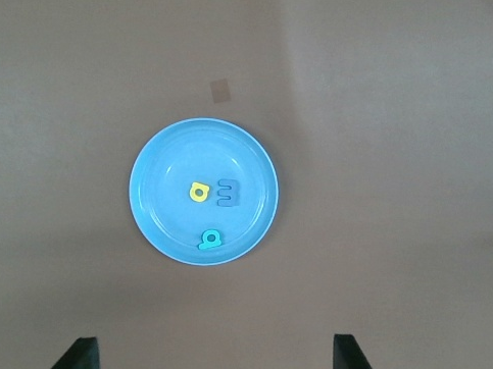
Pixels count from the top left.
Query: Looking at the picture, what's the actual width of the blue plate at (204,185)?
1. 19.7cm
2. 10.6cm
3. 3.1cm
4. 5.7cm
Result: 1.
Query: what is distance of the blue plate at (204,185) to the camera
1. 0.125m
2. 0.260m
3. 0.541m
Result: 3.
